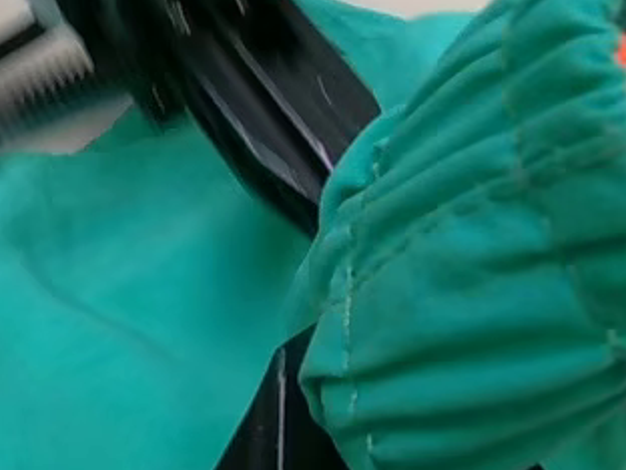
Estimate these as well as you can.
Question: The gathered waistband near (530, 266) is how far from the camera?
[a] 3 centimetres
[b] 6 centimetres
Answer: b

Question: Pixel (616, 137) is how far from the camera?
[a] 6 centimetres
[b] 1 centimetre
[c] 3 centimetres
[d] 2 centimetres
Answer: a

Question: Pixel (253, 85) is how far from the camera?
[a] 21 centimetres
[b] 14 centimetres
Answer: b

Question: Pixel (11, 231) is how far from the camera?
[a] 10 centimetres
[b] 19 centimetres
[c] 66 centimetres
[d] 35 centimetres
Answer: b

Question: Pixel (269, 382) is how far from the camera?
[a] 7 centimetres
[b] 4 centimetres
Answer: a

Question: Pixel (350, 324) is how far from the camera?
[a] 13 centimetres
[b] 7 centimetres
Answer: b

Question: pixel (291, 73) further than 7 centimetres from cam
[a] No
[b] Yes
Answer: b

